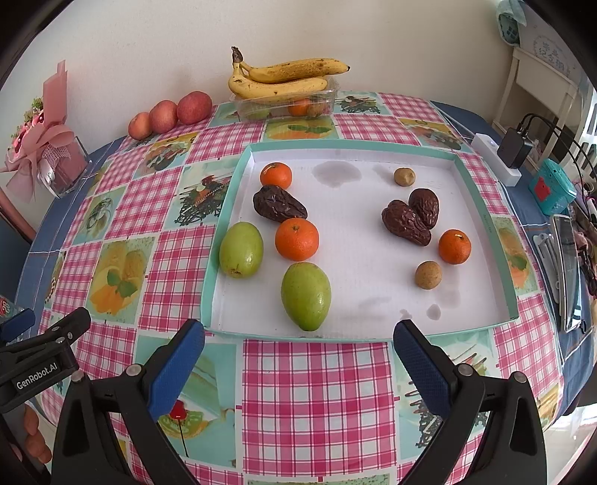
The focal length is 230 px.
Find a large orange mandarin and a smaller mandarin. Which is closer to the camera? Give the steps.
Large orange mandarin: at (297, 238), depth: about 18.4 cm
Smaller mandarin: at (276, 175), depth: about 22.7 cm
Comparison: 18.4 < 22.7
Answer: large orange mandarin
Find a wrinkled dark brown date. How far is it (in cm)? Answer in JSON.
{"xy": [279, 208], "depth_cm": 20.7}
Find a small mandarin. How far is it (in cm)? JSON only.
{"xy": [455, 247], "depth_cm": 17.3}
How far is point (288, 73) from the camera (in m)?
0.296
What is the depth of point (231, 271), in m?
0.181
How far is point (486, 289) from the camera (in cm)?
17.5
